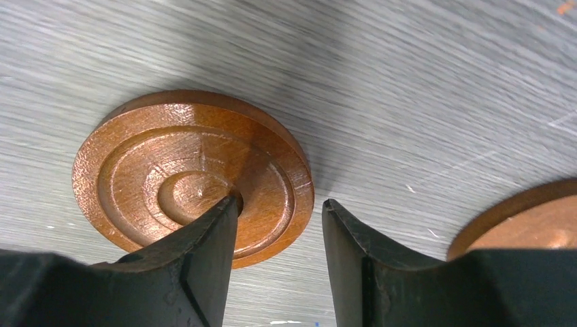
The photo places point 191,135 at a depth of 4.7 inches.
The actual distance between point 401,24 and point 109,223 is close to 6.1 inches.
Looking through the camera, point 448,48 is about 4.4 inches away.
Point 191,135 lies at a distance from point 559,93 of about 6.2 inches.
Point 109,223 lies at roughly 5.7 inches from the camera.
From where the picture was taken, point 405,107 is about 4.9 inches away.
